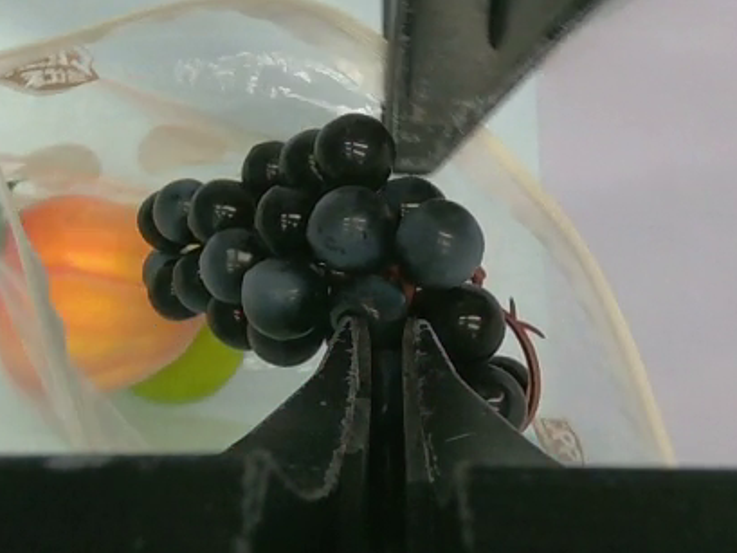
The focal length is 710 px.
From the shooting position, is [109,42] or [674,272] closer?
[109,42]

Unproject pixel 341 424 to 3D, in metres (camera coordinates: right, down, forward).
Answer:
(-0.003, 0.019, 0.091)

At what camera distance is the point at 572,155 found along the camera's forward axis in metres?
0.666

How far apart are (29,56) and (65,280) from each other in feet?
0.549

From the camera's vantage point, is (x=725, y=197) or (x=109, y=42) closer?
(x=109, y=42)

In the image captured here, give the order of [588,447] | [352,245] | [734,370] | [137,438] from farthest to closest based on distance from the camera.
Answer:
1. [588,447]
2. [734,370]
3. [137,438]
4. [352,245]

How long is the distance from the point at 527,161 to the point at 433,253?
565 mm

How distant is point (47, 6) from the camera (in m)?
0.398

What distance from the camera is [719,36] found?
1.873 ft

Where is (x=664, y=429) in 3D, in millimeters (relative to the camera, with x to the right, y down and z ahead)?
(216, 112, 508)

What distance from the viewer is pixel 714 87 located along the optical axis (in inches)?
22.12

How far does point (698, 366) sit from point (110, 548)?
53.6 cm

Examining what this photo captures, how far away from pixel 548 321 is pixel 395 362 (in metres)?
0.523

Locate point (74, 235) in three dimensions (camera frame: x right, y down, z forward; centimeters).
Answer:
(-10.5, -1.5, 25.5)

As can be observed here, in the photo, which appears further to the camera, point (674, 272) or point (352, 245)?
point (674, 272)

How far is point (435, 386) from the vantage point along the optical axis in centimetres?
10.5

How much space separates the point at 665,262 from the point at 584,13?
0.429 meters

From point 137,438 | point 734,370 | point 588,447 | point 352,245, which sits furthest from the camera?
point 588,447

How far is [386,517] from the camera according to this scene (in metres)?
0.115

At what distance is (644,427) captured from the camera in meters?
0.519

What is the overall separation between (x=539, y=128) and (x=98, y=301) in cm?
55.4

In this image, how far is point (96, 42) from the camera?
38.6cm

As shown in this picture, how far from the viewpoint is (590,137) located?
654 mm
